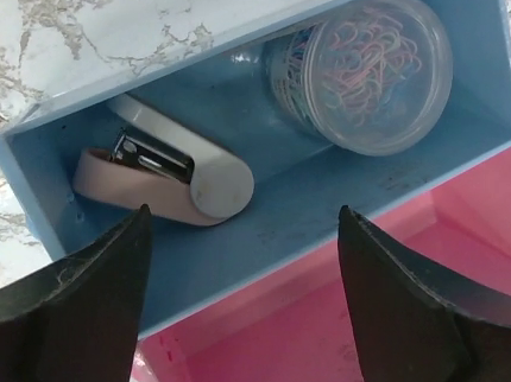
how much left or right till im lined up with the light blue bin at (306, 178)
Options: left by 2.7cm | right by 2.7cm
right by 2.7cm
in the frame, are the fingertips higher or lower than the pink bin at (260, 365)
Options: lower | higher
higher
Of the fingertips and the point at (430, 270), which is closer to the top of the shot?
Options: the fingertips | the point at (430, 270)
the fingertips
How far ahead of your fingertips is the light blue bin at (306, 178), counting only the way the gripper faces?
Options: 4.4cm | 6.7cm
4.4cm
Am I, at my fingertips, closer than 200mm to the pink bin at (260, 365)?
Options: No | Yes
Yes
